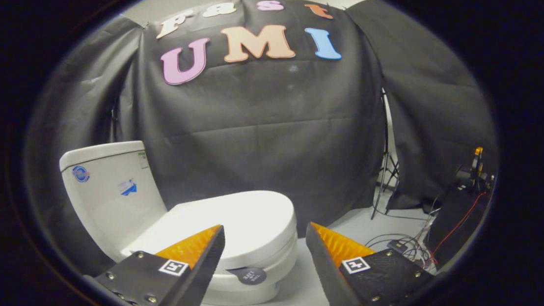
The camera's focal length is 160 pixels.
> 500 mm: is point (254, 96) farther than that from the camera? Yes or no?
yes
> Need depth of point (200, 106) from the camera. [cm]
71.3
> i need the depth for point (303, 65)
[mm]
714
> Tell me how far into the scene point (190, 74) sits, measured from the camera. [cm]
68.7
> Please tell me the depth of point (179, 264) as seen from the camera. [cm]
5.8
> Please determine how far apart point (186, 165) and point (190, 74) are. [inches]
22.0
